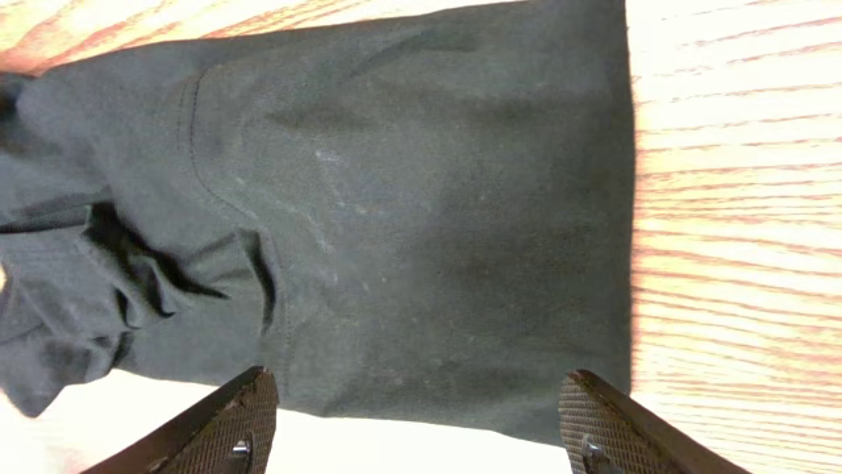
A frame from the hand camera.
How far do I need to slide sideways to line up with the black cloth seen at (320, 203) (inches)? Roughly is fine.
left by 2 inches
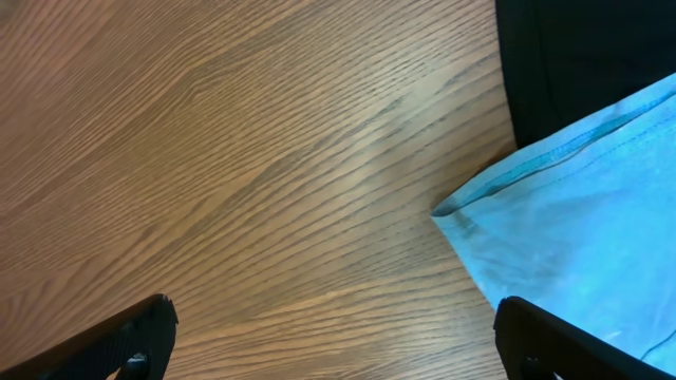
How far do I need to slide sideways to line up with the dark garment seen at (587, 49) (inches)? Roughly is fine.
right by 6 inches
